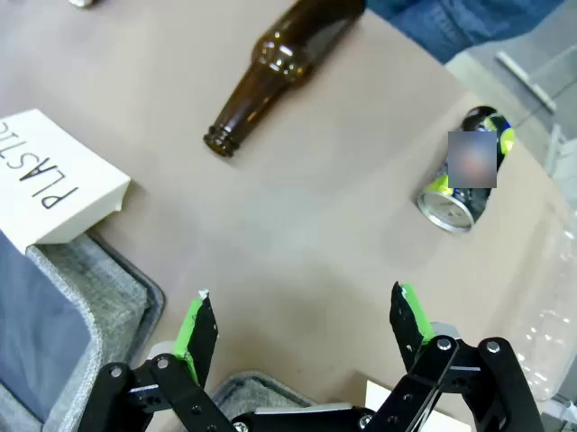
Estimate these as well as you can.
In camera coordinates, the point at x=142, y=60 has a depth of 205 mm.
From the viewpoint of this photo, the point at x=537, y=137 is 1098 mm away.
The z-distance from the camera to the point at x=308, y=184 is 194 mm.
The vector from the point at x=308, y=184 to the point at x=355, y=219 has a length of 35 mm.
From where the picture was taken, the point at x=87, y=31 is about 212 mm away.
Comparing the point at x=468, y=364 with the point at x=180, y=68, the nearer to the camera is the point at x=468, y=364.
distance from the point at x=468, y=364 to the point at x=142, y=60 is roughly 260 mm
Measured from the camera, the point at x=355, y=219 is 190 mm away.
